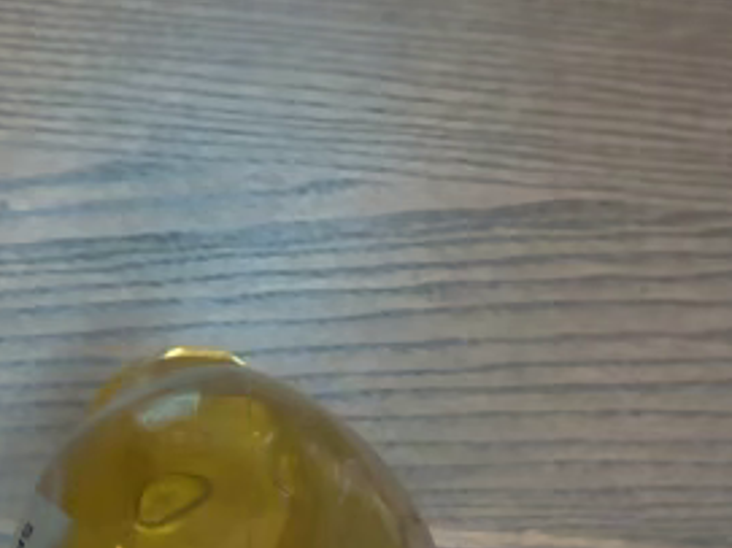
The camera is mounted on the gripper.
Work out how far the point at column 160, row 303 is from the camera's viewpoint.
[A] 143 mm
[B] 290 mm
[C] 100 mm
[D] 203 mm
Answer: [B] 290 mm
Could you check which is nearer to the camera, the point at column 76, row 114 or the point at column 530, row 85?
[A] the point at column 76, row 114
[B] the point at column 530, row 85
Answer: [A] the point at column 76, row 114
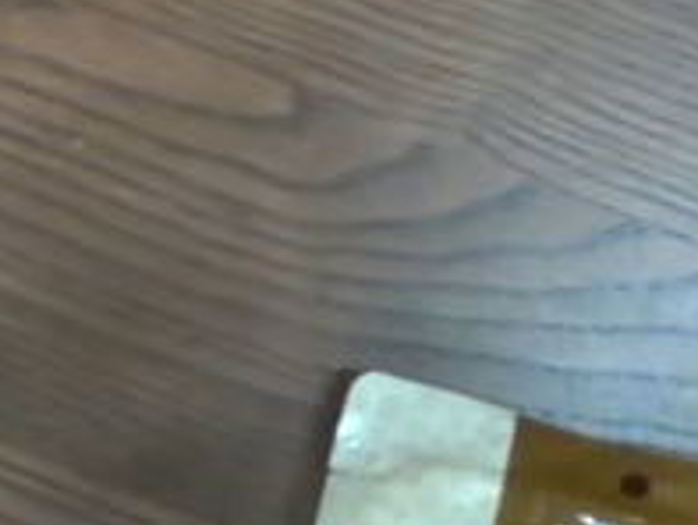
Work out how far the point at column 334, row 122 is from the camera's viewpoint.
[A] 550 mm
[B] 1583 mm
[C] 933 mm
[D] 324 mm
Answer: [D] 324 mm
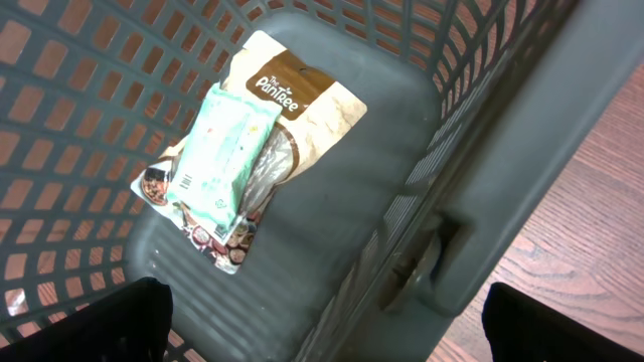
Work out how far the point at column 116, row 196 is from the camera's viewpoint.
[A] 171 mm
[B] 319 mm
Answer: [B] 319 mm
